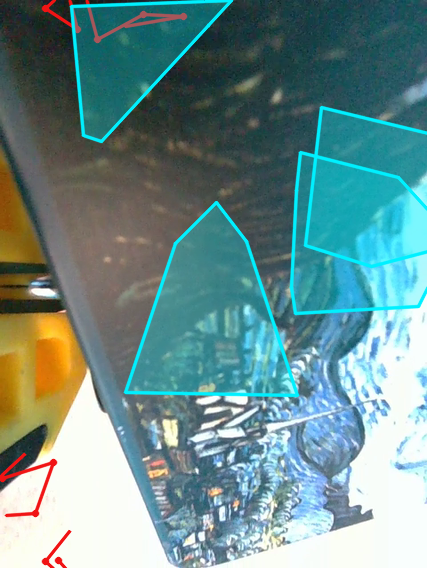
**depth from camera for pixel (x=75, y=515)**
About 0.291 meters.

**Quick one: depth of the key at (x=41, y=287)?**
About 0.060 meters.

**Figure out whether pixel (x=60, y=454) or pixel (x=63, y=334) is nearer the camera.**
Pixel (x=63, y=334).

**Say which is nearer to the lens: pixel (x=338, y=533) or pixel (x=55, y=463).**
Pixel (x=55, y=463).

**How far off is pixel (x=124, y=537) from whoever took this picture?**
About 0.330 meters.

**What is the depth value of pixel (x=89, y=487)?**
About 0.260 meters.

